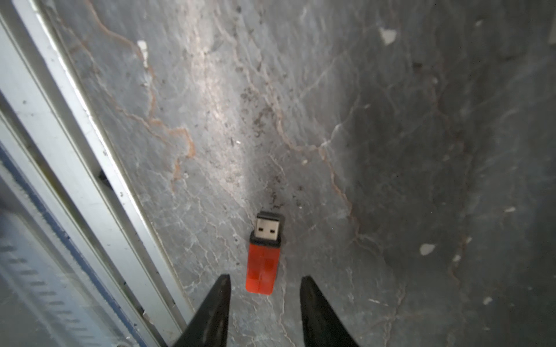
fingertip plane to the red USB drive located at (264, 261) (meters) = 0.015
